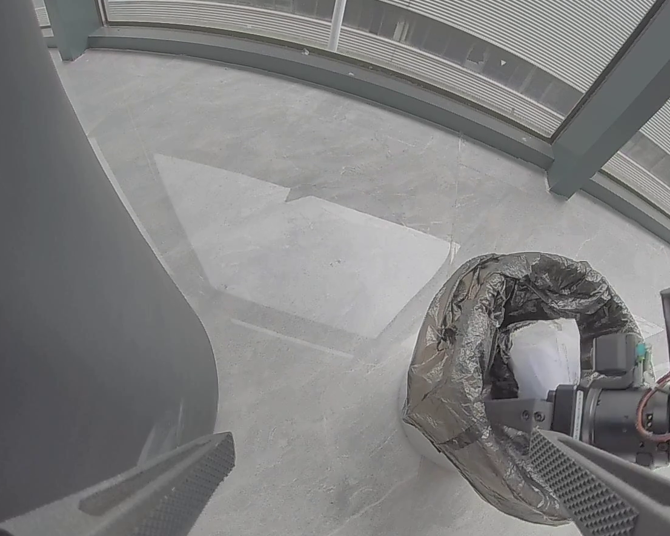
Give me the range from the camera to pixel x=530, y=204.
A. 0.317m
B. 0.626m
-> B
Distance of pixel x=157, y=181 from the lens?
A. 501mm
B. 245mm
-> A
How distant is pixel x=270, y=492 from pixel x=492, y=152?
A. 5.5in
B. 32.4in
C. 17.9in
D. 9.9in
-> B
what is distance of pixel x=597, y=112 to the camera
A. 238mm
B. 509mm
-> B
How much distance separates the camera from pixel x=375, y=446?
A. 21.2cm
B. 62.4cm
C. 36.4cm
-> C
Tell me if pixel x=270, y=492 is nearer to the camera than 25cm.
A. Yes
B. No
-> B
